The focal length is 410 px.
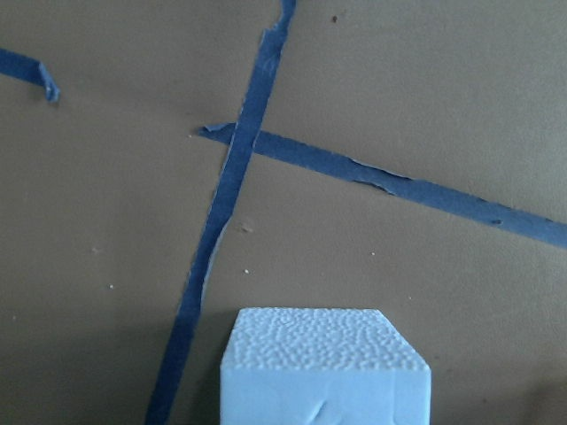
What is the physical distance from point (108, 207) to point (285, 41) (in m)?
0.101

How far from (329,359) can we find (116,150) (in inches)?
4.68

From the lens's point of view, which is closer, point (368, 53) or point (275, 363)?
point (275, 363)

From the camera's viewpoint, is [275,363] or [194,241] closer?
[275,363]

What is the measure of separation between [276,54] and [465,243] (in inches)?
4.42

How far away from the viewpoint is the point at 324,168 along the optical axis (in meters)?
0.172

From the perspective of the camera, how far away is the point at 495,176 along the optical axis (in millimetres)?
172

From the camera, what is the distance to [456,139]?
0.171 meters

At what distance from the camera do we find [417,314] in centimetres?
17.5

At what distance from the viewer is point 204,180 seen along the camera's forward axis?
0.171m

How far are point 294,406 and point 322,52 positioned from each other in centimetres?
13.3

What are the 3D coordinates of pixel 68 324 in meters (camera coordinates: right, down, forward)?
(-0.092, 0.048, 0.174)

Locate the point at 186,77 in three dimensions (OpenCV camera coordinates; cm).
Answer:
(-4.1, -5.5, 16.9)

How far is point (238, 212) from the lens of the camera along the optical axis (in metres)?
0.172

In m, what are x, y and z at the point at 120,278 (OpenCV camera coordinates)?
(-0.069, 0.028, 0.173)

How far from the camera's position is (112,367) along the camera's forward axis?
175 millimetres

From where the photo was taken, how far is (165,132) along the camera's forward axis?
0.559 ft

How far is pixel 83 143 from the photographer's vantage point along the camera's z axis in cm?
17.0

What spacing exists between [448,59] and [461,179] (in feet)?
0.164

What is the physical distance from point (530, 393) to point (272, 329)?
12.1cm
